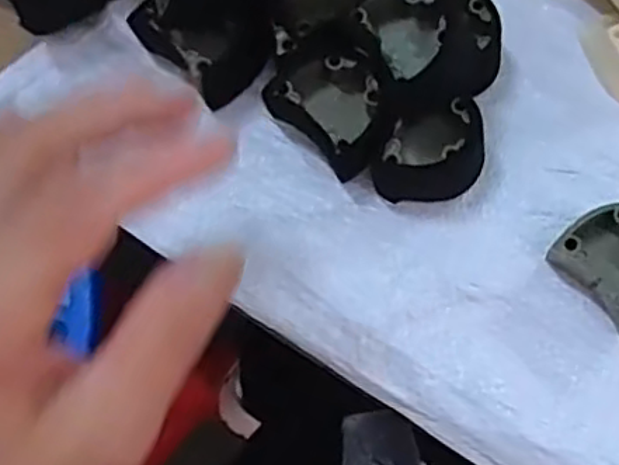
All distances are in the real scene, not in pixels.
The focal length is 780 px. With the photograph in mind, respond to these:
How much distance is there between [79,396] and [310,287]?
0.424 ft

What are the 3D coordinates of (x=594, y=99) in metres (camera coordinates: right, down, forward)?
(0.127, -0.060, 0.330)

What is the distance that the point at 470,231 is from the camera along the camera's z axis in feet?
1.053

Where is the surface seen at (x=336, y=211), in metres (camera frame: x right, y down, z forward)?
(0.012, -0.009, 0.331)

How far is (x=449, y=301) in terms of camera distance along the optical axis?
0.313 metres

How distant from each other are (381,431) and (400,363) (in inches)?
2.19

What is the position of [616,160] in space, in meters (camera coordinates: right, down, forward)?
(0.133, -0.031, 0.321)

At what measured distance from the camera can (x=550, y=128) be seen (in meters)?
0.329

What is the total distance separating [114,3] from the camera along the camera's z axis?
360 mm

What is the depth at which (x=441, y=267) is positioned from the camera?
1.041 ft

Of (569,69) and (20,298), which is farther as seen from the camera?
(569,69)

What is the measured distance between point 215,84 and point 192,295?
0.142 metres

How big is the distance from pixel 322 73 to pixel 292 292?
91 millimetres

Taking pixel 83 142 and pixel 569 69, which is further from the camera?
pixel 569 69

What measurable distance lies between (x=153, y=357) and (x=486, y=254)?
0.153 metres

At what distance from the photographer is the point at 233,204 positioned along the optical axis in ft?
1.088

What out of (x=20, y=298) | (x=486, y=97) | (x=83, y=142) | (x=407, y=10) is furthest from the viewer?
(x=486, y=97)

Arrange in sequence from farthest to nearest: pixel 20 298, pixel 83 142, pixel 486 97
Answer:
pixel 486 97 > pixel 83 142 > pixel 20 298

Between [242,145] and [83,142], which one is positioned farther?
[242,145]

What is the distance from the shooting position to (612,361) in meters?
0.300

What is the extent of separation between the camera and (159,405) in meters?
0.218

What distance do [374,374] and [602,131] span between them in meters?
0.144

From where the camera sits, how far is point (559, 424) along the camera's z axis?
29.5 centimetres
